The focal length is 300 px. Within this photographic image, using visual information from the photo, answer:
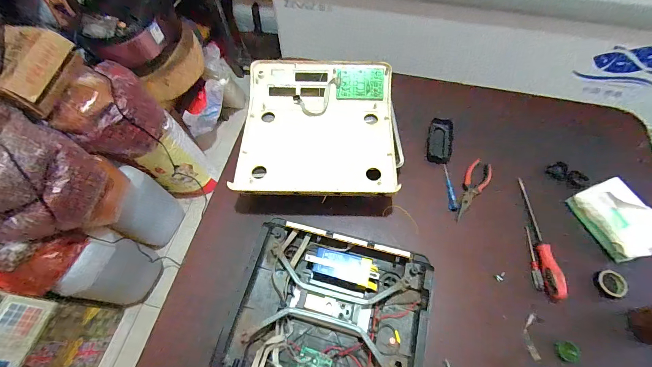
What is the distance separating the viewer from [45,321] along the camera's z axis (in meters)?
0.847

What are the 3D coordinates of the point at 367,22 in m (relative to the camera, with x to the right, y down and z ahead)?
(0.184, -0.704, 1.327)

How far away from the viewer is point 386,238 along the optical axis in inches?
24.47

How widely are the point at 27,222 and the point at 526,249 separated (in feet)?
4.070

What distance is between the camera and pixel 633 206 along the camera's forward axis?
0.548m

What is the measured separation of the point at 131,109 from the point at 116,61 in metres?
0.212

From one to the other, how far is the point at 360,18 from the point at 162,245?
1.337 metres

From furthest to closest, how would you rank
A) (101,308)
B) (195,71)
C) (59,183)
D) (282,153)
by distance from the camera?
(195,71)
(101,308)
(59,183)
(282,153)

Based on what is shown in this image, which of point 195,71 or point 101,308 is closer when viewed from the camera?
point 101,308

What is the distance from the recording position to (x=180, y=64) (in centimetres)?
125.0

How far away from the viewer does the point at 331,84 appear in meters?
0.729

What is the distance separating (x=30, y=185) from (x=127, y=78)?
1.531 ft

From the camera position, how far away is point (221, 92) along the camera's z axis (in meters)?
1.559

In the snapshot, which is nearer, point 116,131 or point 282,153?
point 282,153

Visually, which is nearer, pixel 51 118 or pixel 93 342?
pixel 51 118

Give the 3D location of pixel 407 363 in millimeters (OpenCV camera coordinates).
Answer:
(131, 290, 488)

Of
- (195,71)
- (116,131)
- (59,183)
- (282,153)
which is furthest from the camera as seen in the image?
(195,71)

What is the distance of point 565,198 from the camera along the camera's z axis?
64.0 centimetres

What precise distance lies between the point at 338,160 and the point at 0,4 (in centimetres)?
126.6

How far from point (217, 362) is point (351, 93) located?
1.981 ft

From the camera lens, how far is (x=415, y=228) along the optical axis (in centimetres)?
63.5

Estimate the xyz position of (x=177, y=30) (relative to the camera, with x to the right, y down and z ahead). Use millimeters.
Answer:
(-597, -612, 1216)

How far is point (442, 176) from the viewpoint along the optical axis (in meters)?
0.680
